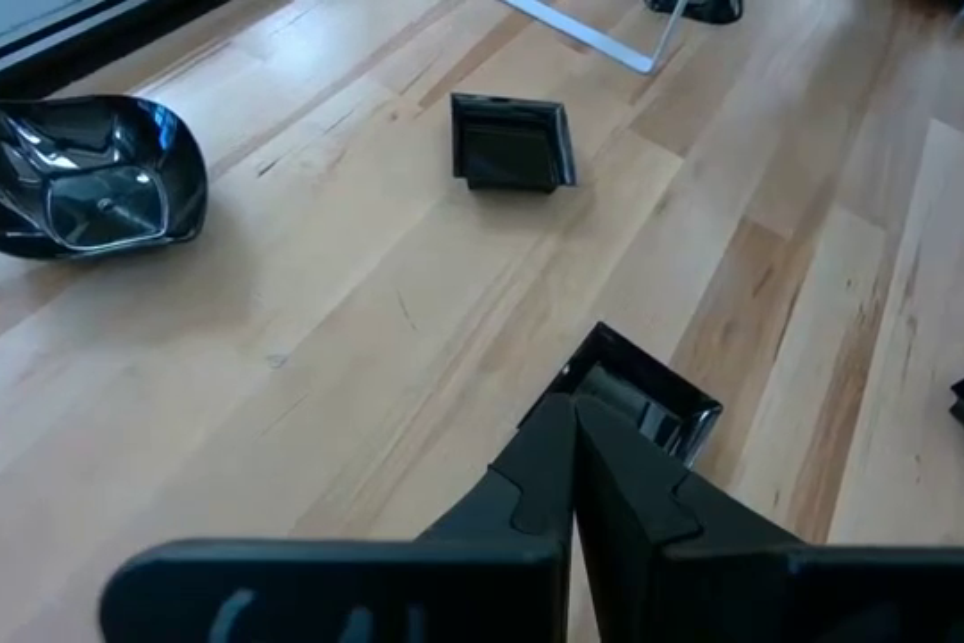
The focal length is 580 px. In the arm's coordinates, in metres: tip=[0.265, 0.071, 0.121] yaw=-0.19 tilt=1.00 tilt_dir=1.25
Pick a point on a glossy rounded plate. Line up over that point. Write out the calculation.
Glossy rounded plate: at (77, 168)
Where the gripper would land: (493, 577)
Offset right in the image ~ -0.183 m
Offset up in the image ~ 0.145 m
Image right, in the arm's axes = (cos(yaw), sin(yaw)) = (cos(-0.19), sin(-0.19)) = (0.982, -0.189)
Image up, in the arm's axes = (-sin(yaw), cos(yaw)) = (0.189, 0.982)
Move = offset right * image right + offset up * image up = -0.183 * (0.982, -0.189) + 0.145 * (0.189, 0.982) = (-0.152, 0.177) m
New position = tip + move = (0.265, 0.071) + (-0.152, 0.177) = (0.113, 0.248) m
Length of the move = sqrt((-0.152)**2 + 0.177**2) = 0.233 m
Lined up already (within 0.02 m)? 0.233 >= 0.02, so no
